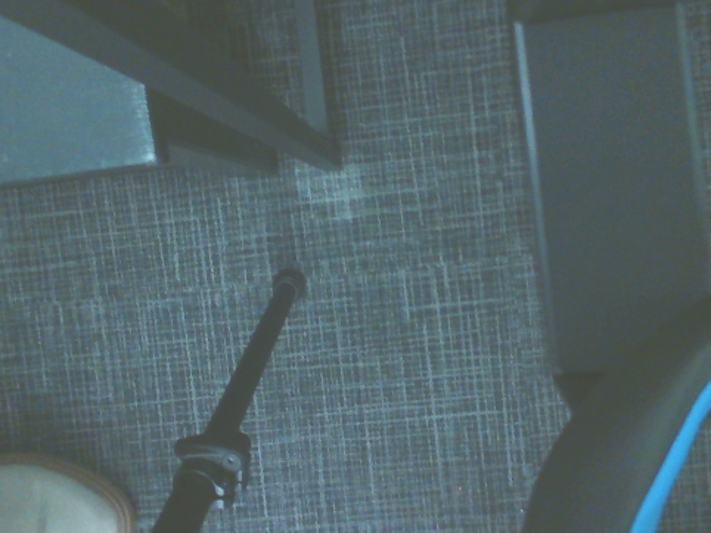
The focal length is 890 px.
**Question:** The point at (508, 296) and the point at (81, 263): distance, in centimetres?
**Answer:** 43.2 centimetres.

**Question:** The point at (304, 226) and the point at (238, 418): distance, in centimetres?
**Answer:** 33.0 centimetres.

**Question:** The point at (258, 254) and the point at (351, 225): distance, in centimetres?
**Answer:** 9.9 centimetres.

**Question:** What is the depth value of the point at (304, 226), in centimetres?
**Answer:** 89.2 centimetres.

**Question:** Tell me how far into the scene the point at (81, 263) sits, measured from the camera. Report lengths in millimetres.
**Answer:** 914 millimetres.

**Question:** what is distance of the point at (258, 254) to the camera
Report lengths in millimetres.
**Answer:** 898 millimetres.

